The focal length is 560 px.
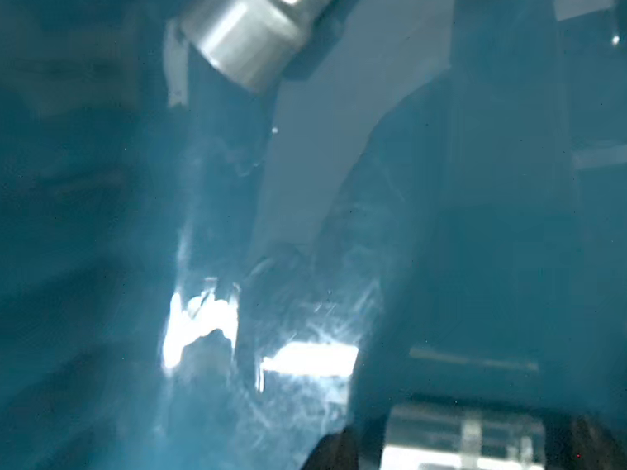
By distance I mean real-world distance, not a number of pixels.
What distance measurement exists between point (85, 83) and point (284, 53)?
0.027 meters

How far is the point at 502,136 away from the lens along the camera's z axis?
0.277 ft

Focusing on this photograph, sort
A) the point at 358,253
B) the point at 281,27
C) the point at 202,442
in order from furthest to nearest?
the point at 202,442 > the point at 358,253 > the point at 281,27

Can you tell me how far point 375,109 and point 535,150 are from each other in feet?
0.088

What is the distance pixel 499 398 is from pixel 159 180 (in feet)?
0.222

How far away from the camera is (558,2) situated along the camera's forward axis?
75 mm

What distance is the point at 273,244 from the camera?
102mm

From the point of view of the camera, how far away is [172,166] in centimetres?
10.0

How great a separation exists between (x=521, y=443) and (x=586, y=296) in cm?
2.5

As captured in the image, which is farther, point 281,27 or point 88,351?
point 88,351

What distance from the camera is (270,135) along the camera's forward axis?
9.6cm

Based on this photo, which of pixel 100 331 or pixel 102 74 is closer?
pixel 102 74

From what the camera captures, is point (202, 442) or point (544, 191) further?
point (202, 442)

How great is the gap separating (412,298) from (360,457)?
3.1 centimetres

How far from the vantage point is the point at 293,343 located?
107 mm

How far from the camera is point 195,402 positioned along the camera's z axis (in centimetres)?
11.7

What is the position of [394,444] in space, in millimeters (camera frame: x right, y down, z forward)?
(14, 32, 97)

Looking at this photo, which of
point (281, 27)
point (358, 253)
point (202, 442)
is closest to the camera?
point (281, 27)

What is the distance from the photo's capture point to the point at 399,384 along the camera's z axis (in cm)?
10.4

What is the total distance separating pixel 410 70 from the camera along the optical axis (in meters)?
0.086

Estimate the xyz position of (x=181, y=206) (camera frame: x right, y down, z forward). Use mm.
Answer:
(-21, -5, 104)

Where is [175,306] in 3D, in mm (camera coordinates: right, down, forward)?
(-23, 11, 111)
